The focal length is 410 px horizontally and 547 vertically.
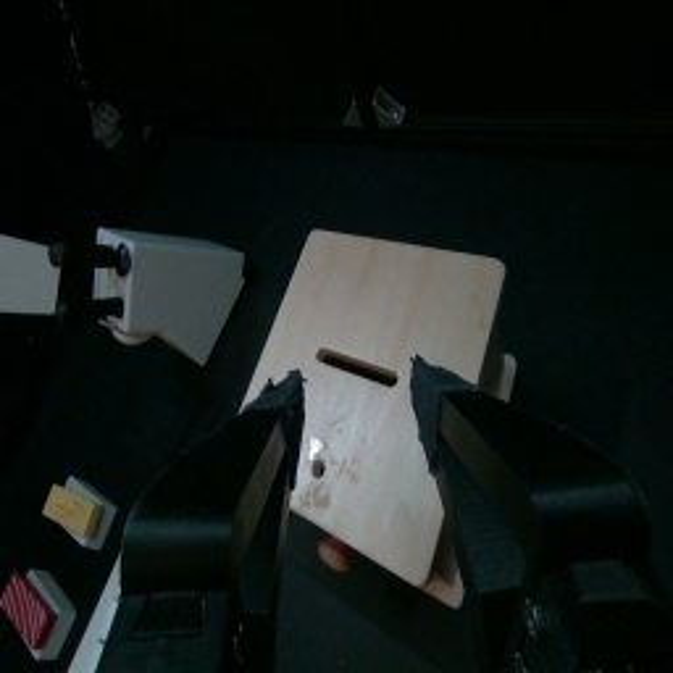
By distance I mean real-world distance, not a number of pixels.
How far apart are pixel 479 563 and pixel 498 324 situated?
0.531 feet

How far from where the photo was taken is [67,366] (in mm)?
559

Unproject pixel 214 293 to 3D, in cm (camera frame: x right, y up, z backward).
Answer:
(-13.0, 3.2, -43.2)

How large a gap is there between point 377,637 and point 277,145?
44.1 centimetres

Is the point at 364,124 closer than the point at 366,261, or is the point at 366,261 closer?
the point at 366,261

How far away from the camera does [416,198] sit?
1.342 ft

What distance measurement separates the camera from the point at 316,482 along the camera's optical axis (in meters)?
0.236

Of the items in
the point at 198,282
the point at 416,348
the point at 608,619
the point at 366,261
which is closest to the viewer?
the point at 608,619

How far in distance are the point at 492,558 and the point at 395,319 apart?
0.159 meters

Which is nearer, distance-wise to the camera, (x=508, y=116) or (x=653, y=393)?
(x=653, y=393)

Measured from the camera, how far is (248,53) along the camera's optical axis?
486mm

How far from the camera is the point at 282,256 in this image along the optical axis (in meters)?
0.457

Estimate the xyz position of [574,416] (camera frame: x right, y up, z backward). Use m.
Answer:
(0.163, -0.043, -0.283)

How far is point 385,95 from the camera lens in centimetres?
43.5

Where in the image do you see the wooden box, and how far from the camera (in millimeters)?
(390, 395), 238 millimeters

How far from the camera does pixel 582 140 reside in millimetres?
347

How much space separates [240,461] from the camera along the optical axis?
91 millimetres

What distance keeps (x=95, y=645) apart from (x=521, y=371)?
383 mm
